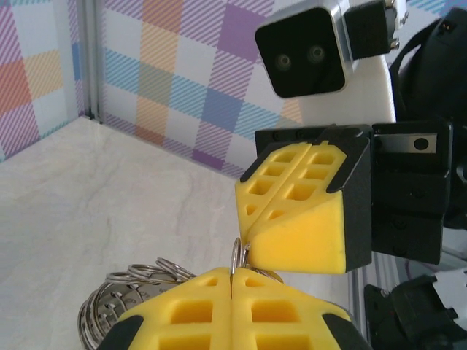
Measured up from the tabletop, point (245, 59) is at 25 centimeters.
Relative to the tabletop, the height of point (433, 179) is 38 centimeters.
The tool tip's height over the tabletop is 35 centimeters.
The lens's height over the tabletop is 44 centimeters.
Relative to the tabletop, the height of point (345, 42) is 41 centimeters.
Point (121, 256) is 0 centimeters above the tabletop.
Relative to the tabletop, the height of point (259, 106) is 16 centimeters.
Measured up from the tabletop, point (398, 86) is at 39 centimeters.
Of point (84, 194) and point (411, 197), point (411, 197) is higher.
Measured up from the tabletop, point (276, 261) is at 35 centimeters.
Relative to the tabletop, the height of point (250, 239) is 36 centimeters.
